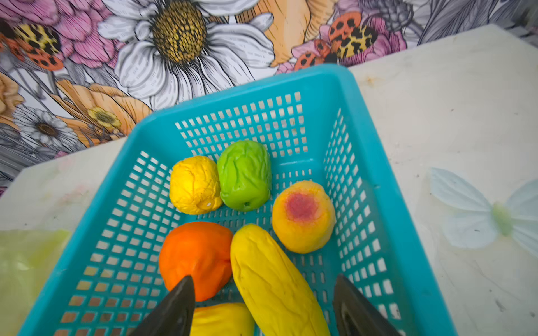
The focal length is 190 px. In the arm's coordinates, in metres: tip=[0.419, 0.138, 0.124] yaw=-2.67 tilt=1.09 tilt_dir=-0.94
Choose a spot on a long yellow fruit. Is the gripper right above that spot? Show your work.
Long yellow fruit: at (273, 276)
Spot straight below the gripper: (288, 296)
Error right in the picture: about -0.011 m
Error up in the picture: about 0.014 m
Picture right, in the arm's axes = (cos(yaw), sin(yaw)) = (cos(-2.67), sin(-2.67)) = (-0.891, -0.454)
Picture up, in the arm's axes = (-sin(yaw), cos(yaw)) = (0.454, -0.891)
Move = error right * picture right + error up * picture up = -0.011 * (-0.891, -0.454) + 0.014 * (0.454, -0.891) = (0.016, -0.007) m
New position = tip + move = (0.419, 0.138) + (0.016, -0.007) = (0.435, 0.131) m
Length of the move = sqrt(0.016^2 + (-0.007)^2) = 0.017 m
Lined up (within 0.02 m)? 0.017 < 0.02, so yes
